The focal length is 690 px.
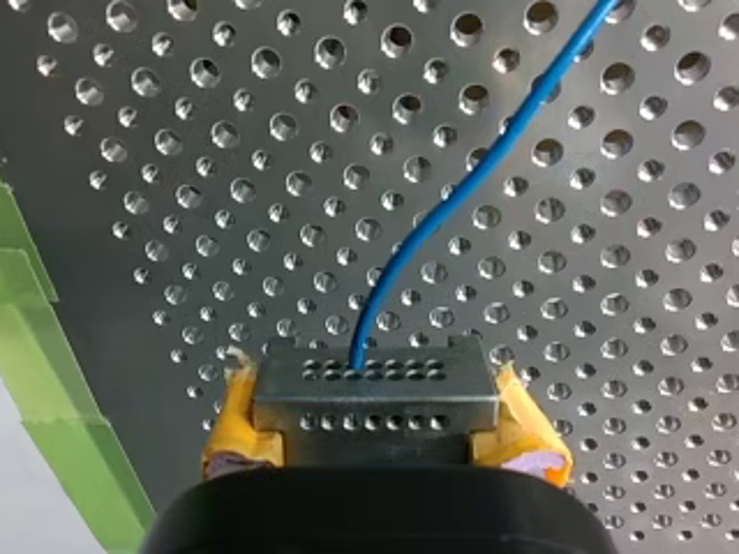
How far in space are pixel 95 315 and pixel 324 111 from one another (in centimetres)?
13.3

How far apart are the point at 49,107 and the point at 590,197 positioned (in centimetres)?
17.9

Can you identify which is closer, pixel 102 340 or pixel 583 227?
pixel 583 227

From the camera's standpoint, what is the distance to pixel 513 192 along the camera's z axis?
0.229 m

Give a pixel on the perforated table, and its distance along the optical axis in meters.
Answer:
(617, 287), 0.243 meters

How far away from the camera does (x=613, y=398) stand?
0.271 meters

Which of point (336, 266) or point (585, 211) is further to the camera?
point (336, 266)

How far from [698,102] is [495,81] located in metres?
0.059

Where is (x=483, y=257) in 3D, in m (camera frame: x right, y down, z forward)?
(0.040, -0.007, 0.243)

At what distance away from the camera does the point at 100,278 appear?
270 mm

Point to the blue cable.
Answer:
(446, 208)

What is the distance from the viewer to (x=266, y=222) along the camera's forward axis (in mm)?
246

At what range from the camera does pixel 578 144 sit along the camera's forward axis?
0.708ft

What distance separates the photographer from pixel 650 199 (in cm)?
22.3

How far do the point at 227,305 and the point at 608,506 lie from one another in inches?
7.41

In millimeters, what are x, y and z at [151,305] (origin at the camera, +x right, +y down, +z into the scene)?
(-87, 11, 275)

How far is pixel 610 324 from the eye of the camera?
0.251 metres

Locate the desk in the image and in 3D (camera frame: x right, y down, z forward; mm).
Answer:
[677, 287], at (105, 4, 240)

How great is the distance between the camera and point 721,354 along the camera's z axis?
0.831 feet

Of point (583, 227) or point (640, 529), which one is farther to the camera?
point (640, 529)
